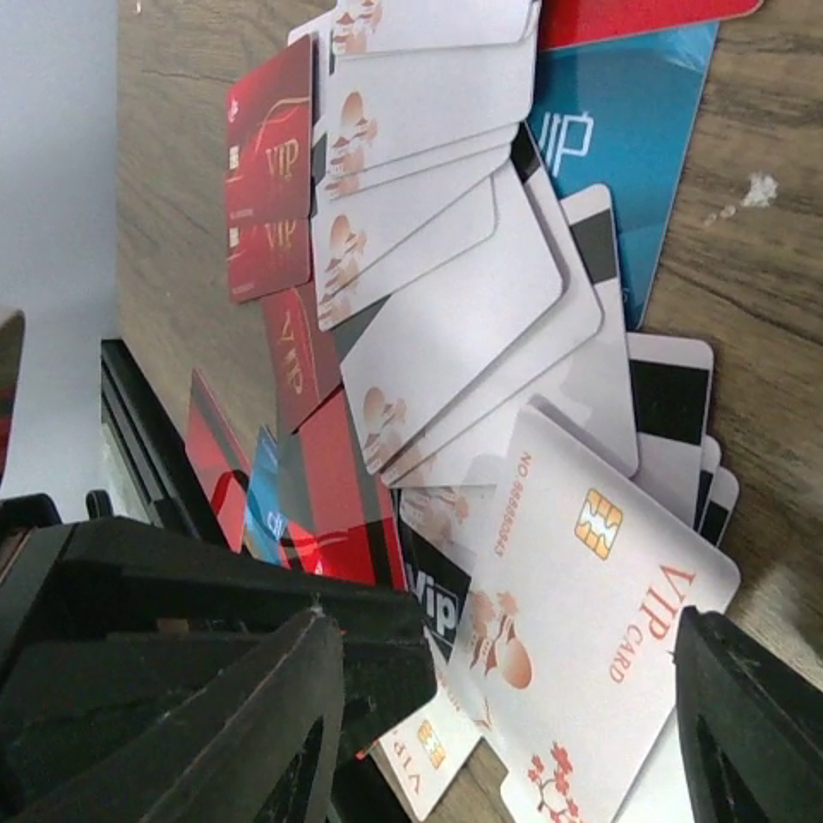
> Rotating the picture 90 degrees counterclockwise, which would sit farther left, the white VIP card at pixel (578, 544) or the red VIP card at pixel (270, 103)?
the red VIP card
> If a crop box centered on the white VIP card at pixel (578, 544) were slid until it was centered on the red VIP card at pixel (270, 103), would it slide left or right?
left
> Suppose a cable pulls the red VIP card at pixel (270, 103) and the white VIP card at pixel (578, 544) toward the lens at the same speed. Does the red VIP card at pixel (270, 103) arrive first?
no
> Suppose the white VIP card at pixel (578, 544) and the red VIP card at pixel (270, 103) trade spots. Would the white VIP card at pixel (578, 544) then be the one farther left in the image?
yes
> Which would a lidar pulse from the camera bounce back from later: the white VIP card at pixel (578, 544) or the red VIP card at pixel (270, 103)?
the red VIP card
